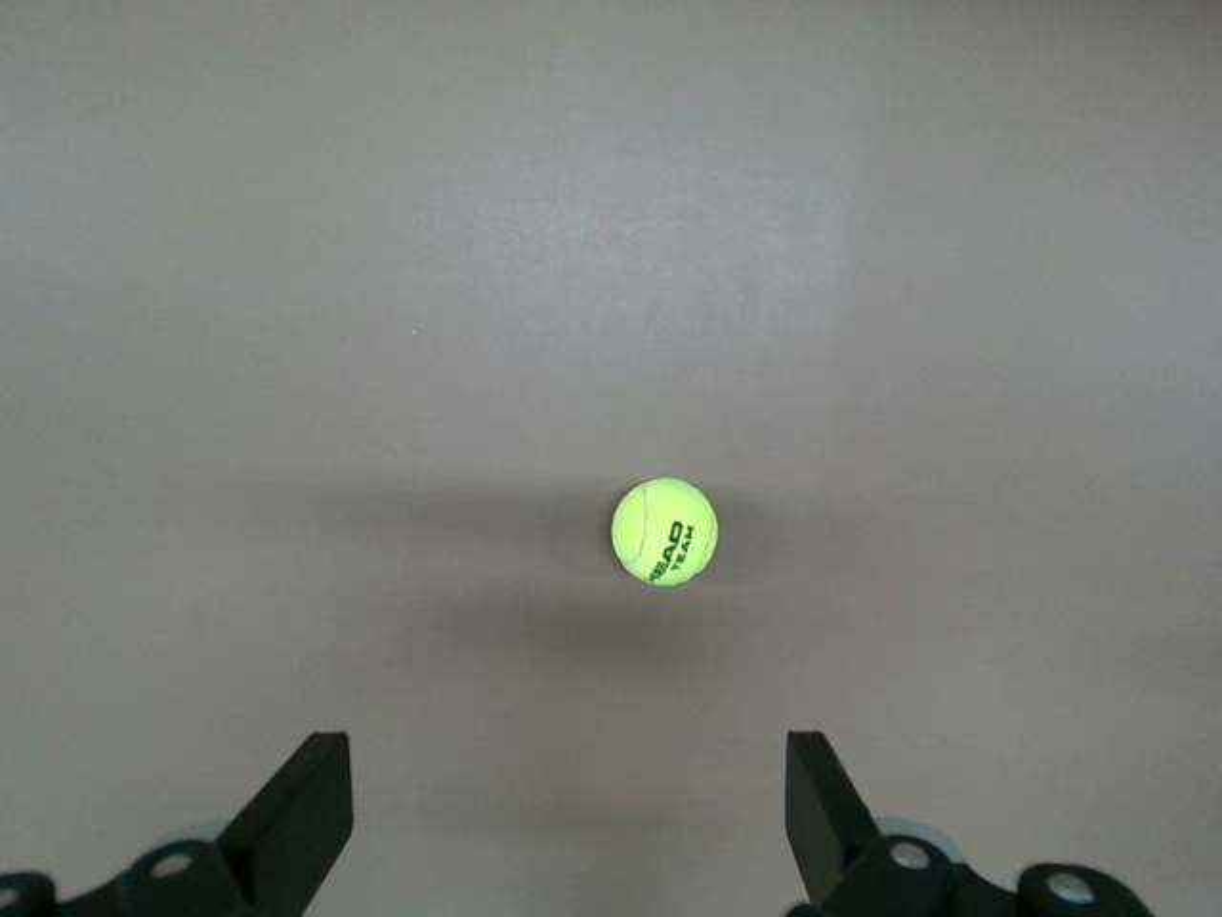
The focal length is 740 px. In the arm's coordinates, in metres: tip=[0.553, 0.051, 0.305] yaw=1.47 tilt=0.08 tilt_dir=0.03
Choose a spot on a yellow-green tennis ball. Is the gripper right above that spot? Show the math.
Yellow-green tennis ball: pixel (663, 526)
Going straight down, the gripper lands at: (596, 471)
Error right in the picture ≈ 0.042 m
Error up in the picture ≈ -0.028 m
Picture right, in the arm's axes = (cos(yaw), sin(yaw)) = (cos(1.47), sin(1.47)) = (0.101, 0.995)
Picture up, in the arm's axes = (-sin(yaw), cos(yaw)) = (-0.995, 0.101)
Move = error right × picture right + error up × picture up = 0.042 × (0.101, 0.995) + (-0.028) × (-0.995, 0.101) = (0.032, 0.039) m
New position = tip + move = (0.553, 0.051) + (0.032, 0.039) = (0.585, 0.090) m
Length of the move = √(0.032² + 0.039²) = 0.050 m
Lined up (within 0.02 m)? 0.050 ≥ 0.02, so no
